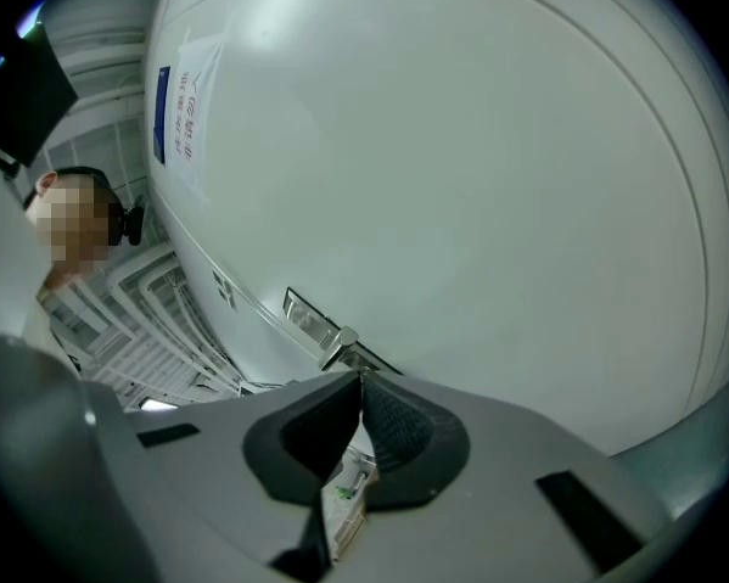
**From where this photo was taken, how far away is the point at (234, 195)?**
approximately 22.5 cm

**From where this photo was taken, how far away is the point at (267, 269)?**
approximately 27.9 cm

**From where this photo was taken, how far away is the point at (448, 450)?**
approximately 4.2 cm

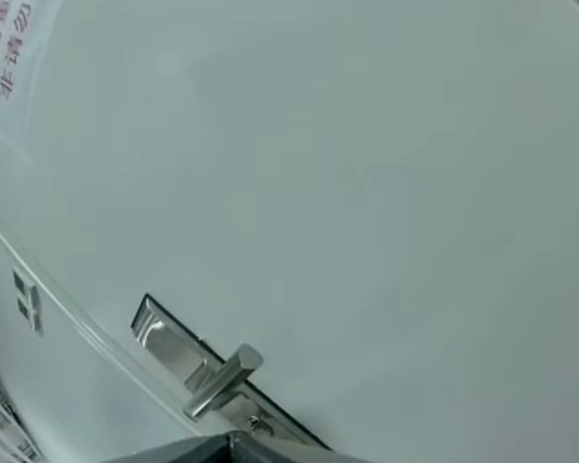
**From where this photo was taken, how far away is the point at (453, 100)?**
approximately 14.7 cm

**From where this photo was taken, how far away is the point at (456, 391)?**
approximately 17.9 cm

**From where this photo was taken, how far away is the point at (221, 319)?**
approximately 22.9 cm

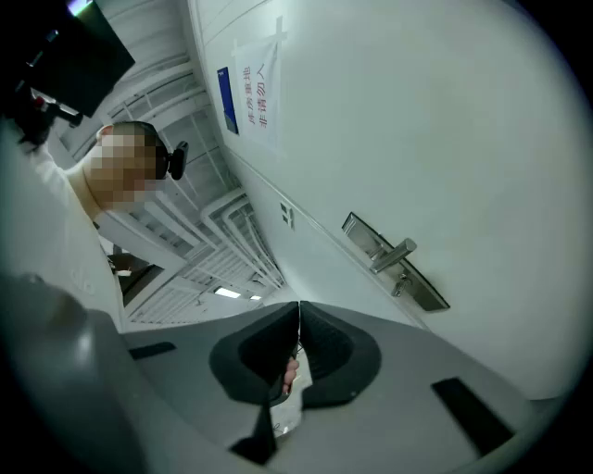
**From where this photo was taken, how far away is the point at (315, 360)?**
approximately 8.5 cm

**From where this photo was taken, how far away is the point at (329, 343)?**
approximately 7.1 cm

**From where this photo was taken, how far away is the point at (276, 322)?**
approximately 7.9 cm

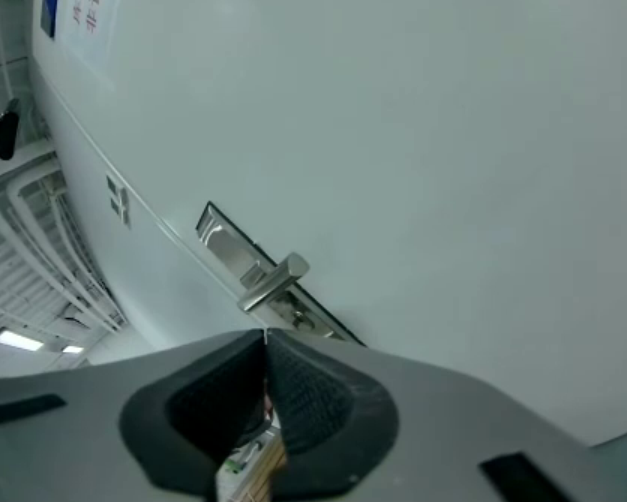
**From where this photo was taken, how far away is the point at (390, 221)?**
approximately 19.4 cm

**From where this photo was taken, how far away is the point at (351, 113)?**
approximately 15.3 cm

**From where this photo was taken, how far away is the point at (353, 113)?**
approximately 15.2 cm

